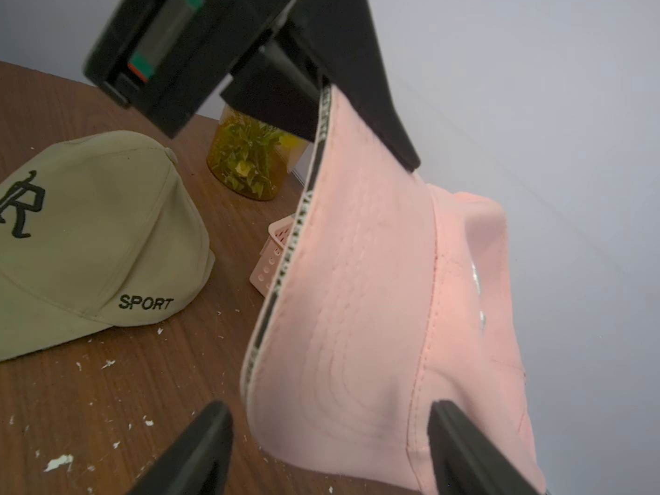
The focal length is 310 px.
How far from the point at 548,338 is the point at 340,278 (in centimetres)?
52.7

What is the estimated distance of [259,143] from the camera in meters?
0.517

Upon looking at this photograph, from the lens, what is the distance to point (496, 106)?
0.510 m

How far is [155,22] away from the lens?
0.289 feet

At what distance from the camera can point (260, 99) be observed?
0.347 ft

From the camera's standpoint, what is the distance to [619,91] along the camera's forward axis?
427mm

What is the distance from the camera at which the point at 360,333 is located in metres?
0.103

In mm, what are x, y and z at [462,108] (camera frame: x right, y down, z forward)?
(225, -222, 541)

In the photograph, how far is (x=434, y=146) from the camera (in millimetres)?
571

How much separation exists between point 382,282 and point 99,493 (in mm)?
253

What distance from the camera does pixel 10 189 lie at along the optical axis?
0.808ft

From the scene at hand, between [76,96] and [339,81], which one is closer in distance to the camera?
[339,81]

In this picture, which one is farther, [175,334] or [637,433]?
[637,433]

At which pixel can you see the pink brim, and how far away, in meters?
(367, 297), 0.105 meters

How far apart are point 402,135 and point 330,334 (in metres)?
0.078

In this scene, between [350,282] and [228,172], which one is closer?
[350,282]

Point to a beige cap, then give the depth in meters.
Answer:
(38,247), 0.242 meters

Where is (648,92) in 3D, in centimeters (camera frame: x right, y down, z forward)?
(40.6, -18.6, 41.1)

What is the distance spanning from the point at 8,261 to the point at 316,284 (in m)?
0.300
